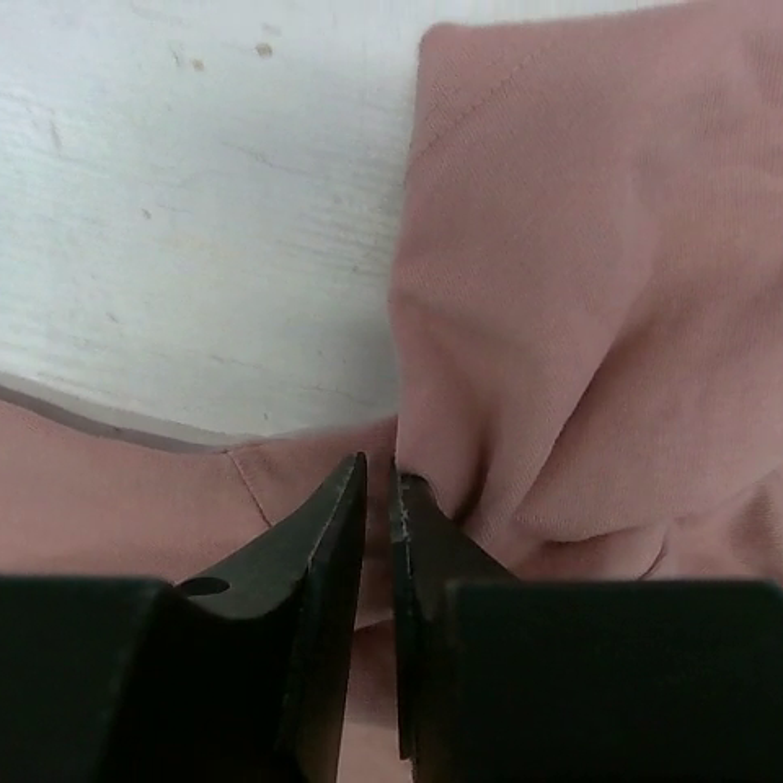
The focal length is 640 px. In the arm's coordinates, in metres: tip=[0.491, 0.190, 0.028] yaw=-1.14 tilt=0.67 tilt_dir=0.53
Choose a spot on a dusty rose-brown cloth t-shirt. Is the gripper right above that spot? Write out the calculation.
Dusty rose-brown cloth t-shirt: at (658, 294)
Where the gripper would land: (379, 463)
Offset right in the image ≈ 0.062 m
Offset up in the image ≈ 0.041 m
Image right, in the arm's axes = (cos(yaw), sin(yaw)) = (cos(-1.14), sin(-1.14)) = (0.418, -0.909)
Image up, in the arm's axes = (-sin(yaw), cos(yaw)) = (0.909, 0.418)
Move = offset right × image right + offset up × image up = 0.062 × (0.418, -0.909) + 0.041 × (0.909, 0.418) = (0.063, -0.039) m
New position = tip + move = (0.491, 0.190) + (0.063, -0.039) = (0.554, 0.151) m
Distance to move = √(0.063² + (-0.039)²) = 0.074 m
Lined up (within 0.02 m)? 0.074 ≥ 0.02, so no
